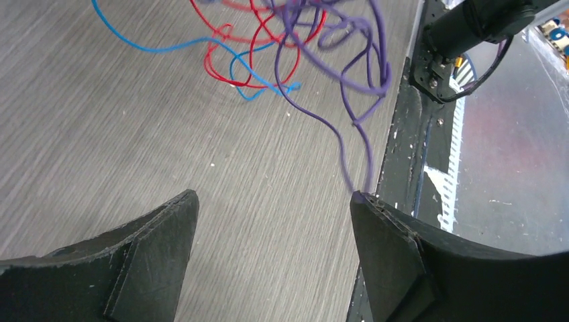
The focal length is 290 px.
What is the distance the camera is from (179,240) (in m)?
0.119

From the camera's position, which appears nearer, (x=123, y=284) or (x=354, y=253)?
(x=123, y=284)

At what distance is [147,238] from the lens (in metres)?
0.089

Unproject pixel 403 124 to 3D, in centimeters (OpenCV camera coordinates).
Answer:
(15.4, -4.8, 37.5)

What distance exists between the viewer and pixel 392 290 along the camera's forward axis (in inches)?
3.83

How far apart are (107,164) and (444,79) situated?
0.444 m

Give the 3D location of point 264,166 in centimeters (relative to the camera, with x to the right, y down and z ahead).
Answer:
(-1.9, 0.4, 26.8)

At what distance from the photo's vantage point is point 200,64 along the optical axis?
0.864 feet

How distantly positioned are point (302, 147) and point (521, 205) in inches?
15.79

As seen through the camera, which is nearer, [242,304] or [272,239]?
[242,304]

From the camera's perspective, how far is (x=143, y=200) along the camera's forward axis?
0.215 m

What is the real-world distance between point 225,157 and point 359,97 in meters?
0.187

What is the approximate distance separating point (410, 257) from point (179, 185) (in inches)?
7.42

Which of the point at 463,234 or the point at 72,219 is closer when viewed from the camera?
the point at 72,219

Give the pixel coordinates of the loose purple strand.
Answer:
(341,143)

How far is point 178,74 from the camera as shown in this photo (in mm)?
251

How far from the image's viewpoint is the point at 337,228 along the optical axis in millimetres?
288

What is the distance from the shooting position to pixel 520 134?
0.513 metres
